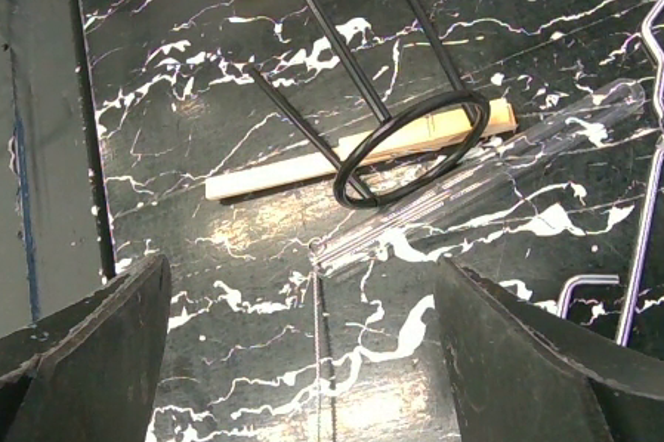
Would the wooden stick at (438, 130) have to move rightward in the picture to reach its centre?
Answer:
No.
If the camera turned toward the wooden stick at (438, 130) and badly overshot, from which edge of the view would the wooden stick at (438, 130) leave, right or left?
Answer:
Left.
